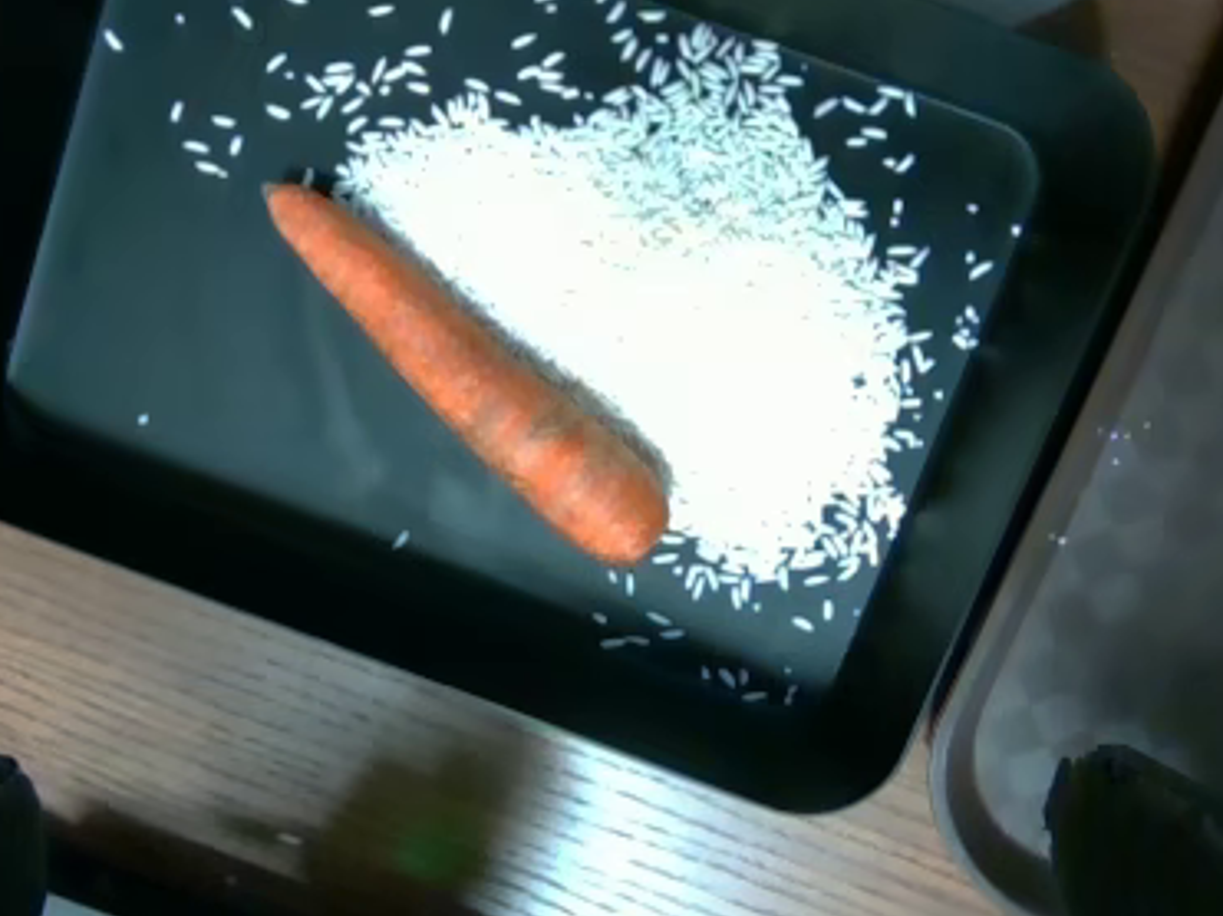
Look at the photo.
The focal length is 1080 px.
width (the carrot):
1 in.
the carrot longest dimension:
5 in.
camera depth of the black tray at pixel (14, 433):
12 in.
